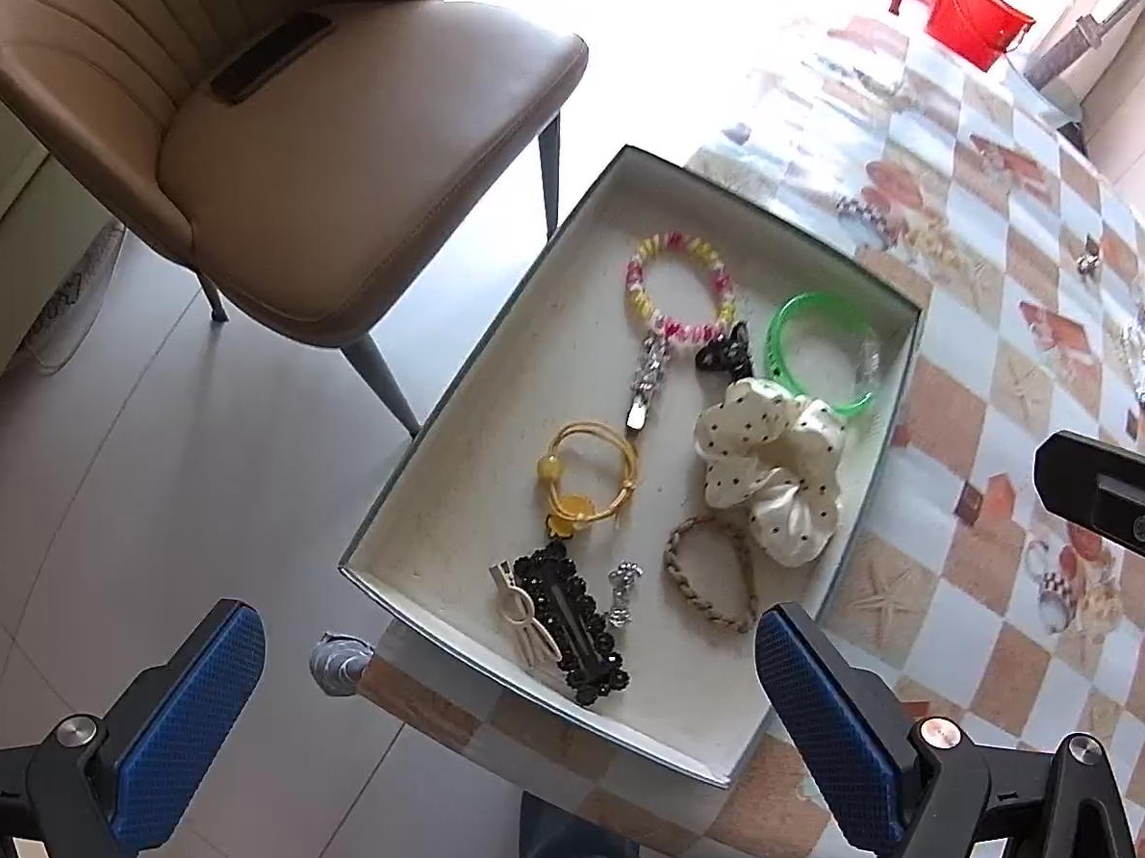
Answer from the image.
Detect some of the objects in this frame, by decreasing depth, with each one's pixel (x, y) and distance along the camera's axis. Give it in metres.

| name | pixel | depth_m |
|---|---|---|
| green bracelet | [836, 311] | 0.314 |
| colorful beaded bracelet | [679, 334] | 0.311 |
| white shallow tray | [465, 499] | 0.300 |
| black beaded hair clip | [729, 354] | 0.299 |
| yellow hair tie | [568, 514] | 0.285 |
| silver hair clip | [623, 579] | 0.281 |
| black beaded hair clip | [591, 664] | 0.268 |

